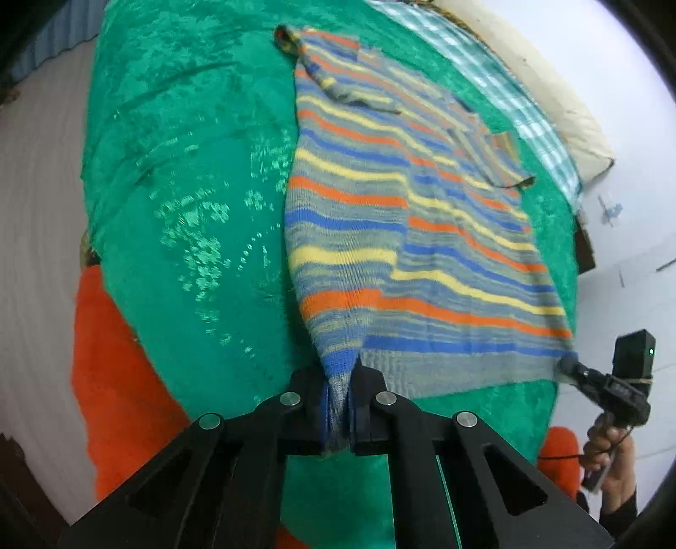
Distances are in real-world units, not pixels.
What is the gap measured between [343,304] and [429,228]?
11.1 cm

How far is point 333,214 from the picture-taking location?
0.15 metres

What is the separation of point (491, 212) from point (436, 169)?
0.09m

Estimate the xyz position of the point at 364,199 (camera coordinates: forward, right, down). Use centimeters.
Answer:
(16.1, 2.0, -5.1)

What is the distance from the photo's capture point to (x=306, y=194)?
14.4 cm

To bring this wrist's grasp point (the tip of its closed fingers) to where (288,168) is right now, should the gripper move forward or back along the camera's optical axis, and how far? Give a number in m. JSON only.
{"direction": "forward", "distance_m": 0.023}

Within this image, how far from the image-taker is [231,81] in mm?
160

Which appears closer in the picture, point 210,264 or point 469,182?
point 210,264

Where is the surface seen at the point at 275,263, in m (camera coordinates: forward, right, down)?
(0.129, -0.029, -0.008)

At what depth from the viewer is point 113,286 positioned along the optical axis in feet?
0.33

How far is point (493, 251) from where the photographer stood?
22.5 centimetres

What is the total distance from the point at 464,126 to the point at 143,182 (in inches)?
17.14

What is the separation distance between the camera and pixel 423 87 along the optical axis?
33.1 centimetres

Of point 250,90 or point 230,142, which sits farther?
point 250,90

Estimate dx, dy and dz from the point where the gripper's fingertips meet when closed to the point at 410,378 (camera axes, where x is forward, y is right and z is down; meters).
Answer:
(0.001, 0.043, 0.019)

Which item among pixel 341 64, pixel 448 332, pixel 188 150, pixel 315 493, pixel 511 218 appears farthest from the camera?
pixel 511 218

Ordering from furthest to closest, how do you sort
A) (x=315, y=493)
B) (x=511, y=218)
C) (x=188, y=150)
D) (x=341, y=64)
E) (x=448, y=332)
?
(x=511, y=218)
(x=341, y=64)
(x=448, y=332)
(x=188, y=150)
(x=315, y=493)

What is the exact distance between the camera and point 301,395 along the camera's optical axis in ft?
0.26

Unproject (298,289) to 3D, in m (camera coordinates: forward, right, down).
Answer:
(0.124, -0.017, 0.005)

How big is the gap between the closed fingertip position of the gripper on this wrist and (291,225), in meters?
0.07

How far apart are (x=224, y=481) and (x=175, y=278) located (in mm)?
92

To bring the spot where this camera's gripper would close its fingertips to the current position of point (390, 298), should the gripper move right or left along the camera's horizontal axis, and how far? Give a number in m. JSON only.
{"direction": "right", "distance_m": 0.032}

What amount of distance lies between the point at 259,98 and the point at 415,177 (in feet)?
0.48

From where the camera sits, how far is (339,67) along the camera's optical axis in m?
0.23

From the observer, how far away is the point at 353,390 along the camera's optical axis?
0.08 metres

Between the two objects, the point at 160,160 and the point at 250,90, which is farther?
the point at 250,90

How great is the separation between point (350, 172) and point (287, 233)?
0.232ft
